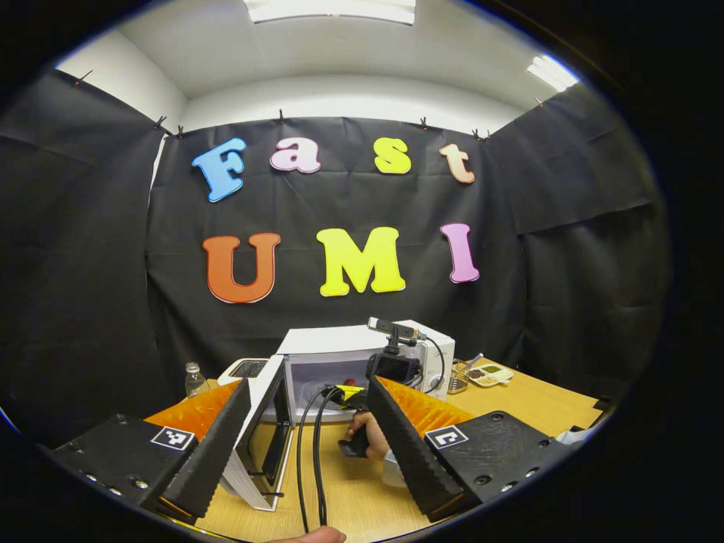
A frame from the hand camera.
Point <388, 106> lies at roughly 104.9 cm from the camera.
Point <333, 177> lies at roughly 91.3 cm from the camera.
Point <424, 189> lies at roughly 98.9 cm from the camera.
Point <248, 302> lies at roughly 80.4 cm from the camera.
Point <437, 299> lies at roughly 93.3 cm from the camera.
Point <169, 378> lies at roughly 68.4 cm from the camera.
